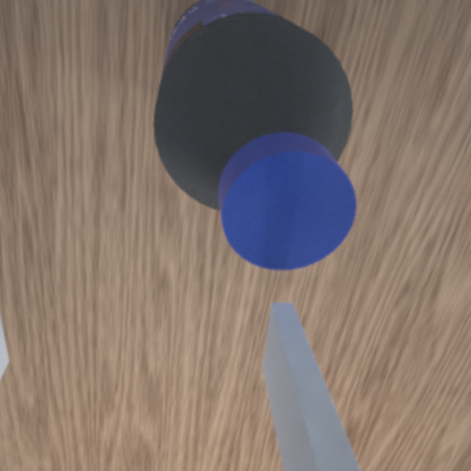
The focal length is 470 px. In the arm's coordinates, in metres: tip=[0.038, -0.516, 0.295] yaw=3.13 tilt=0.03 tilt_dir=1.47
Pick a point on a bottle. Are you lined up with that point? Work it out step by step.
Bottle: pixel (247, 101)
Going straight down, the gripper lands at: (166, 102)
Offset right in the image ≈ 0.027 m
Offset up in the image ≈ 0.047 m
Image right, in the arm's axes = (cos(yaw), sin(yaw)) = (cos(3.13), sin(3.13)) = (-1.000, 0.012)
Image up, in the arm's axes = (-sin(yaw), cos(yaw)) = (-0.012, -1.000)
Move = offset right × image right + offset up × image up = 0.027 × (-1.000, 0.012) + 0.047 × (-0.012, -1.000) = (-0.028, -0.047) m
Goal = tip + move = (0.038, -0.516) + (-0.028, -0.047) = (0.010, -0.563) m
Distance to move = √((-0.028)² + (-0.047)²) = 0.055 m
Lined up (within 0.02 m)? 0.055 ≥ 0.02, so no
